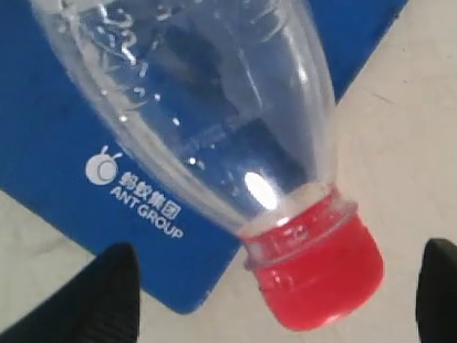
[request] Does the blue binder near (7,112) come before or after the image centre in a right-to-left scan?
[reply] after
[request] Gripper's leading side when heading for the blue binder near (7,112), camera view: right or left?
[reply] left
